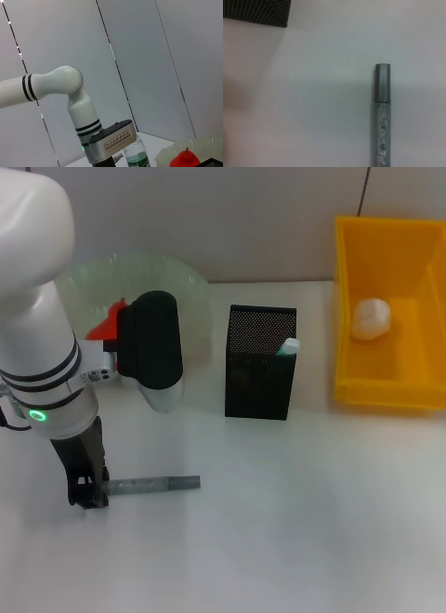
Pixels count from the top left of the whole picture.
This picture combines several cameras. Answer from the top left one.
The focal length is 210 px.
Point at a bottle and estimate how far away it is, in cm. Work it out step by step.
Location: (137, 157)
Edge pixels: (124, 155), (145, 149)
Size in the image = sqrt((145 - 124)**2 + (155 - 149)**2) = 22 px
Physical size ~ 6.0 cm
Depth = focal length * physical size / size in the image = 210 * 6.0 / 22 = 57.3 cm
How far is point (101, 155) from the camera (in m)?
0.44
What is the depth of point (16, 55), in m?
0.88
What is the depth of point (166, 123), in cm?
82.4
